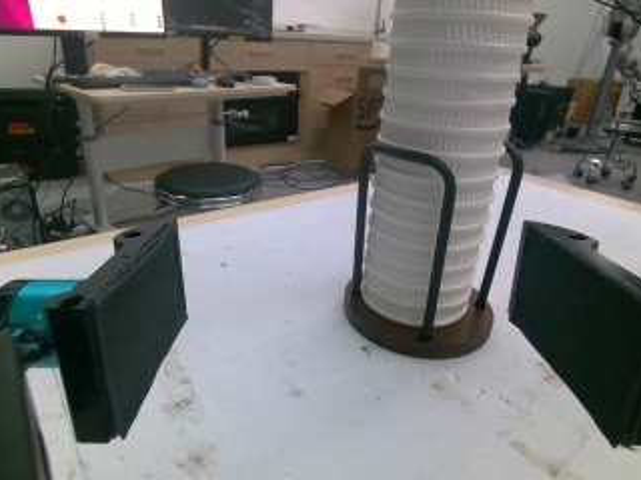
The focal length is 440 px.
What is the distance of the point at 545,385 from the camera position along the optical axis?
267 millimetres

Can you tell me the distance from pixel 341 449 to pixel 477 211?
6.10 inches

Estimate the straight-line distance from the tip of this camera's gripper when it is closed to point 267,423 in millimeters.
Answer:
149

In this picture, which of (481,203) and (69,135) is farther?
(69,135)

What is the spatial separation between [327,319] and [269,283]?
0.218ft

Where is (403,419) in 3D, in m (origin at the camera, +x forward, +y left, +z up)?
(0.236, -0.045, -0.097)

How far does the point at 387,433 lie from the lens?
0.23 m

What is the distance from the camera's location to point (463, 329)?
0.969 feet

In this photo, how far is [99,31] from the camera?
147.9 centimetres

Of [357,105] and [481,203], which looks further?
[357,105]

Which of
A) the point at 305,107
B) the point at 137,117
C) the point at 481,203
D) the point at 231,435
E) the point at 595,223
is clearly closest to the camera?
the point at 231,435

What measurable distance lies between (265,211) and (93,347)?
44.1 cm

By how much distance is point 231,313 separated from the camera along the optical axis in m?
0.32

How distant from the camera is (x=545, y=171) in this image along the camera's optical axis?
307.2cm

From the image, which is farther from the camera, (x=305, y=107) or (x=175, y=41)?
(x=305, y=107)

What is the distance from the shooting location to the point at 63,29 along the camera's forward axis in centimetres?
140.6

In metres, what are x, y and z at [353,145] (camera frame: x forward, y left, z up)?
(2.700, -0.203, 0.589)

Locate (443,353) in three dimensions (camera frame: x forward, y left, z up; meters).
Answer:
(0.281, -0.079, -0.073)

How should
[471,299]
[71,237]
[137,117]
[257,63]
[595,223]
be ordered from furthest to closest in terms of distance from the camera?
[257,63] → [137,117] → [71,237] → [595,223] → [471,299]

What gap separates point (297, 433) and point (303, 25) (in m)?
3.12

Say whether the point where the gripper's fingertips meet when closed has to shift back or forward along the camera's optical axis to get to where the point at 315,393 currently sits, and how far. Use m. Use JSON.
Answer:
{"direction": "forward", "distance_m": 0.136}

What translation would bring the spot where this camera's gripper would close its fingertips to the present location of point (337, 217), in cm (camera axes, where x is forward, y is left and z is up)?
(38.2, -1.3, 3.3)

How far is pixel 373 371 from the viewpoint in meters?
0.27

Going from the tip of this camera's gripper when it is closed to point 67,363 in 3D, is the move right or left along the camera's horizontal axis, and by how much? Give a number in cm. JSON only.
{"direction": "left", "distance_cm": 4.5}

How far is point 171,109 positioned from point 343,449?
2.17 metres

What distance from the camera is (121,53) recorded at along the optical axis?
2.09 m

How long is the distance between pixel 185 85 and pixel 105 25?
33.5cm
